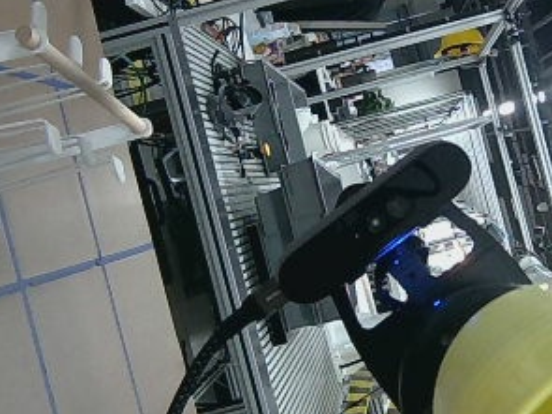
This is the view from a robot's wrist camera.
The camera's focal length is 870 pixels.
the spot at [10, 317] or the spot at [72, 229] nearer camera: the spot at [10, 317]
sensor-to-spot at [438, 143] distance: 32.2 cm
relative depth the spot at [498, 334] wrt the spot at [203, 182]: -178.6 cm
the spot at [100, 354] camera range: 109.2 cm
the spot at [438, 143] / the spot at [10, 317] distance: 67.7 cm
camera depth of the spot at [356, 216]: 32.4 cm
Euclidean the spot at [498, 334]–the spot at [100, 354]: 96.9 cm
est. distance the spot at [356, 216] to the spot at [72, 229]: 83.0 cm
